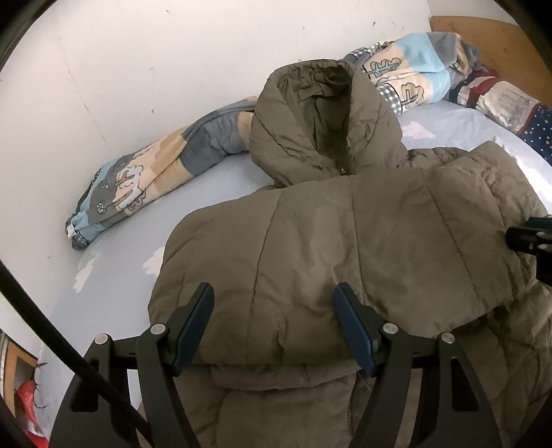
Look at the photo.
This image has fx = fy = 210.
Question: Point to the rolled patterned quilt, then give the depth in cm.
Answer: 138,179, 52.5 centimeters

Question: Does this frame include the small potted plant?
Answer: Nope.

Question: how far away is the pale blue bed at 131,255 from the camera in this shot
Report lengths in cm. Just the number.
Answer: 39.5

